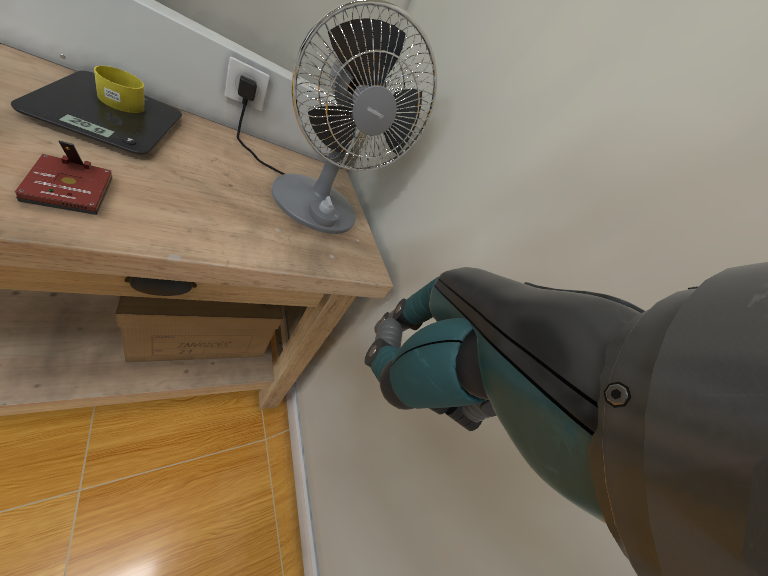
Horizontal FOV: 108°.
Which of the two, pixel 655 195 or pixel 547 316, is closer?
pixel 547 316

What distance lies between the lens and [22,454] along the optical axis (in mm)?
784

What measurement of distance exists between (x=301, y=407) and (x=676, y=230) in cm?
116.1

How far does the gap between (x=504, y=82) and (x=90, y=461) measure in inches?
56.26

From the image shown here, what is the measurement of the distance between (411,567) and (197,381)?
76.9 cm

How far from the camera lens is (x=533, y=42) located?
44.3 centimetres

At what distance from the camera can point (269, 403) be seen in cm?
113.0

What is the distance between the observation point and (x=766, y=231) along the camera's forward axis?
24.6cm

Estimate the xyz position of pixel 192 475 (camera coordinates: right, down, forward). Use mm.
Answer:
(-632, 619, 929)

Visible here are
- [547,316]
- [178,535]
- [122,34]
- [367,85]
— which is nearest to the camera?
[547,316]

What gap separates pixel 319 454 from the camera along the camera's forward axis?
0.938 m

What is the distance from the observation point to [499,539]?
414 millimetres

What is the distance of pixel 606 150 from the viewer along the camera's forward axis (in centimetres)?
34.9

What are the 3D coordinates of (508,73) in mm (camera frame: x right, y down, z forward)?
(210, -362, 475)

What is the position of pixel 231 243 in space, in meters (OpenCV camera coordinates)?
(-0.266, -0.078, 0.491)

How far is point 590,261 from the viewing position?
352 millimetres

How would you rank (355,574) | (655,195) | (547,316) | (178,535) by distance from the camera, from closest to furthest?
1. (547,316)
2. (655,195)
3. (355,574)
4. (178,535)

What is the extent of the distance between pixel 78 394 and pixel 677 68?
1.302 m

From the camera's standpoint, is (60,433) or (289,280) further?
(60,433)

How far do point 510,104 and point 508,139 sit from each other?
6.0cm

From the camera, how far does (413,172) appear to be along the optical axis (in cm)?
66.4

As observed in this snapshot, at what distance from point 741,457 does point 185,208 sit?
0.617 meters

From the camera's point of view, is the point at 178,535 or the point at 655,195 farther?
the point at 178,535
